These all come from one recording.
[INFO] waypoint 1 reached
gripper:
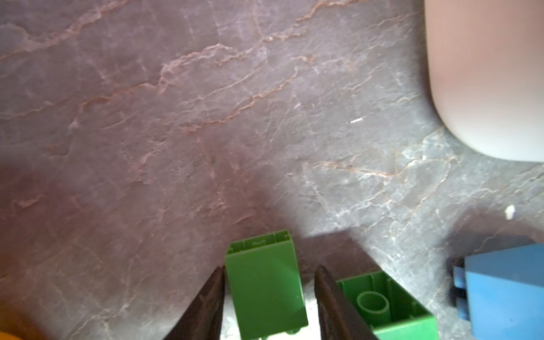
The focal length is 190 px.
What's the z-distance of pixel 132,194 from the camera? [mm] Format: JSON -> {"result_mm": 97}
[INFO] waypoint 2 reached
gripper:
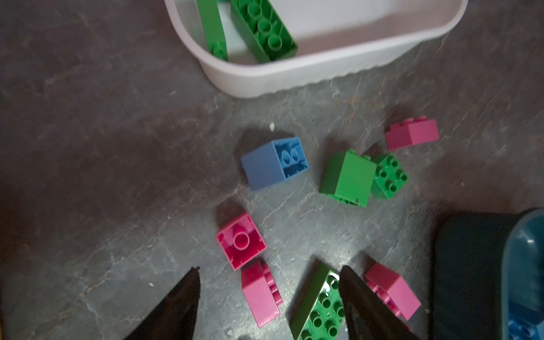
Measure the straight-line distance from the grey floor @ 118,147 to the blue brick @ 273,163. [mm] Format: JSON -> {"result_mm": 139}
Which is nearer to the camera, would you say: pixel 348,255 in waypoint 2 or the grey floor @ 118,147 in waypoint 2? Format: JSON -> {"result": "grey floor @ 118,147 in waypoint 2"}
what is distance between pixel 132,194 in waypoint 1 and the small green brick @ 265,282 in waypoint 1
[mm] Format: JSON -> {"result_mm": 77}
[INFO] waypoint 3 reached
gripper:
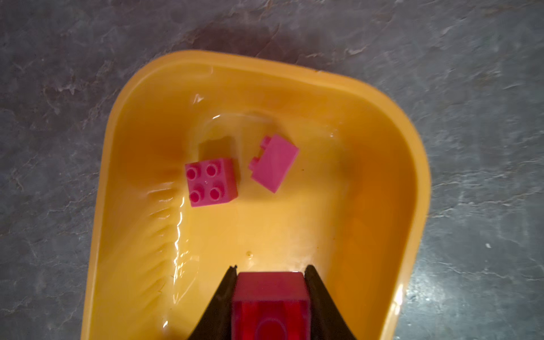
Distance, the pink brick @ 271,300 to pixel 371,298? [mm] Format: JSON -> {"result_mm": 65}
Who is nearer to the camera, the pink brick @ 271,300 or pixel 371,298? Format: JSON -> {"result": "pink brick @ 271,300"}
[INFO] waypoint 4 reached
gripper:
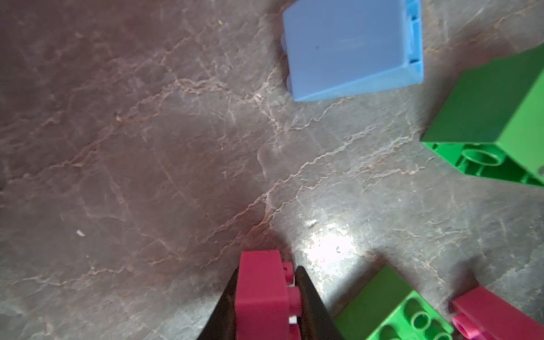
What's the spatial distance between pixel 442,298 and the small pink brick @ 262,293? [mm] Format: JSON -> {"result_mm": 114}
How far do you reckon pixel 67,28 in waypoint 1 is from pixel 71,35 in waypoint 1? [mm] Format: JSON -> {"result_mm": 4}
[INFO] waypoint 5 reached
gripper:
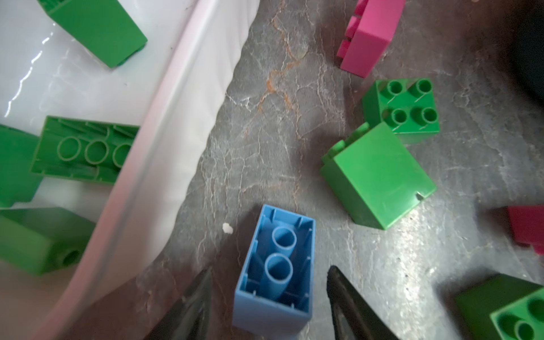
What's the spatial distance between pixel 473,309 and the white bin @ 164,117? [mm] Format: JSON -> {"result_mm": 166}
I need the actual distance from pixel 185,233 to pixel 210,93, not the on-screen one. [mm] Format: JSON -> {"result_mm": 80}
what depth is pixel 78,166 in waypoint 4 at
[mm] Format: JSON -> {"result_mm": 86}
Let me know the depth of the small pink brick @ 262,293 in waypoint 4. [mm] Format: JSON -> {"result_mm": 69}
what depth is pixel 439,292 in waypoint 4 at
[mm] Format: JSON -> {"result_mm": 110}
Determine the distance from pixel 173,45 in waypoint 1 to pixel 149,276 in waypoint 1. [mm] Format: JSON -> {"result_mm": 111}
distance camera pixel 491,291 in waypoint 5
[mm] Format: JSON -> {"result_mm": 101}
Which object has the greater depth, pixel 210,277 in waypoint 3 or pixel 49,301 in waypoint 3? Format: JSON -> {"result": "pixel 49,301 in waypoint 3"}
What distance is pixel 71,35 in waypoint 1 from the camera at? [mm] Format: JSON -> {"result_mm": 95}
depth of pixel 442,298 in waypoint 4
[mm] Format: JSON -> {"result_mm": 110}
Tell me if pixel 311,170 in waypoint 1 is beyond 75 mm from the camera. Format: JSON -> {"result": true}
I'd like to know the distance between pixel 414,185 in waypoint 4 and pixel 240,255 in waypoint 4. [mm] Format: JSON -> {"result_mm": 95}
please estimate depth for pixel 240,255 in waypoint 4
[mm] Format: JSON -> {"result_mm": 90}
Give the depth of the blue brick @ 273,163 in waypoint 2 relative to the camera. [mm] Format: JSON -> {"result_mm": 154}
